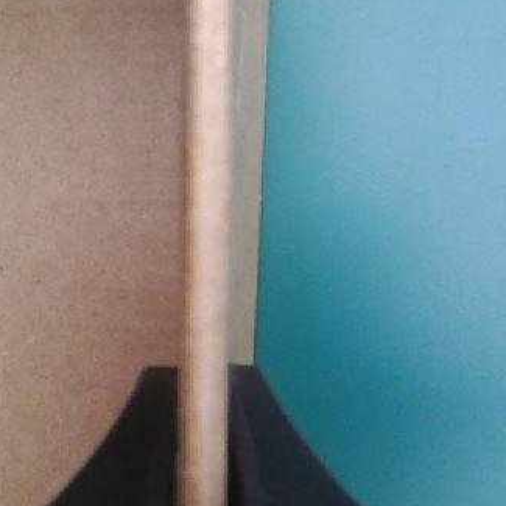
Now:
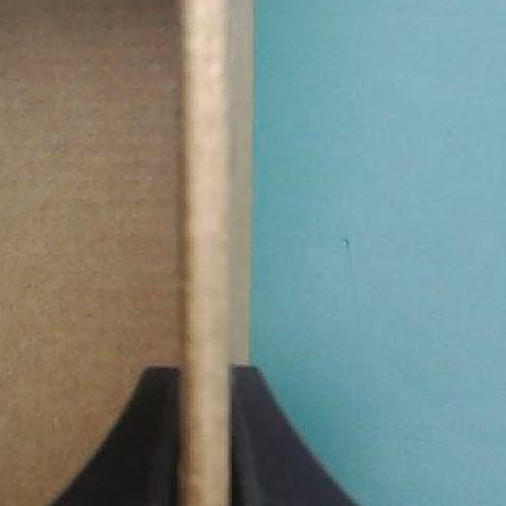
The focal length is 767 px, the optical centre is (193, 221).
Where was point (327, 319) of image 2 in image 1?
[474, 268]
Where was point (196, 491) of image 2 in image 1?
moved
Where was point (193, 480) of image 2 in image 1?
moved
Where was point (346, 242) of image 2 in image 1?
out of view
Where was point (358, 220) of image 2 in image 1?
out of view
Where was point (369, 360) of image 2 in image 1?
out of view
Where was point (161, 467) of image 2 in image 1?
on the gripper
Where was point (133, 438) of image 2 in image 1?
on the gripper
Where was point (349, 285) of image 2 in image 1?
out of view
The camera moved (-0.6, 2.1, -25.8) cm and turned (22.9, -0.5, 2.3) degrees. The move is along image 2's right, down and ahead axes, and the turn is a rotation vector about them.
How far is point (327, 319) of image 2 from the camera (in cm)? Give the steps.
Match in image 1: (474, 268)
Lens distortion: small
Without the rotation = (474, 268) rotated by (-22.9, 0.5, -2.3) degrees = (522, 589)
Shift in y = 589 - 319 = 270 px
Pixels from centre = 589 - 221 = 368 px
Depth = (focal length * move down - pixels from centre * move ahead) / shift = (767 * 2.1 - 368 * (-25.8)) / 270 = (1610.7 - (-9494.4)) / 270 = 11105.1 / 270 = 41.1 cm
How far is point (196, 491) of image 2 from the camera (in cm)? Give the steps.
Match in image 1: it moved, so can't triangulate
Depth by eye ≈ 8.8 cm
